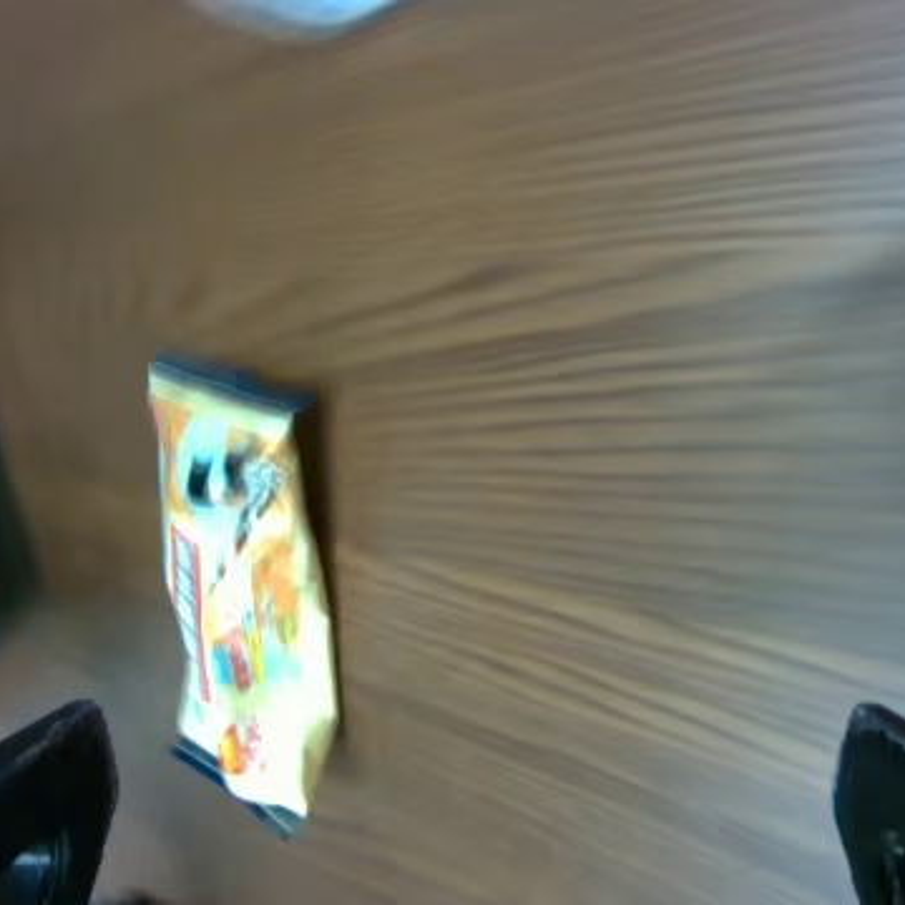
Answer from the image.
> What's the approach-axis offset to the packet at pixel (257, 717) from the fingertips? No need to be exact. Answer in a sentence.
Ignoring sideways offset, the packet at pixel (257, 717) is ahead of the fingertips along the approach axis by 23 centimeters.
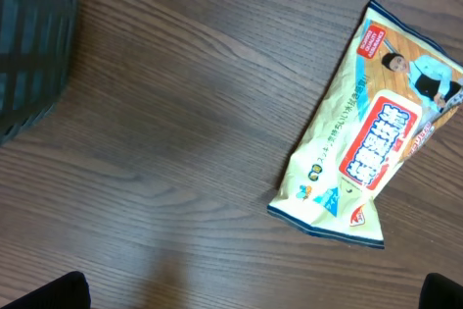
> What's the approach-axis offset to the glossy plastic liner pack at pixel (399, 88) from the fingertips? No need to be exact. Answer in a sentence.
Ignoring sideways offset, the glossy plastic liner pack at pixel (399, 88) is ahead of the fingertips along the approach axis by 24 centimeters.
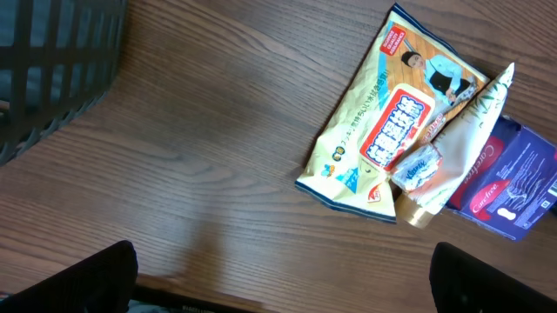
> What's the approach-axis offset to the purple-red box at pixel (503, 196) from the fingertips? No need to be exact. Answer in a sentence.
Ignoring sideways offset, the purple-red box at pixel (503, 196) is ahead of the fingertips along the approach axis by 23 centimeters.
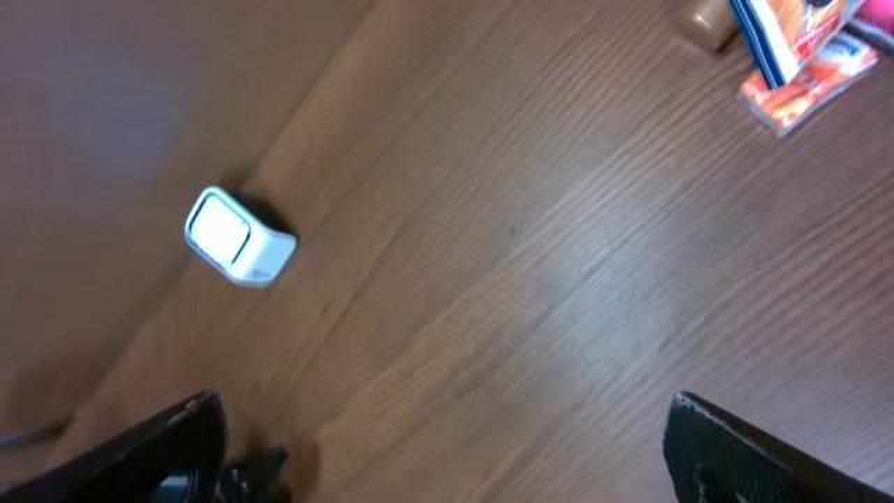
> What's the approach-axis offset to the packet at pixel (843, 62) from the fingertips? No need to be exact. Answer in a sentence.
Ignoring sideways offset, the packet at pixel (843, 62) is ahead of the fingertips along the approach axis by 30 centimeters.
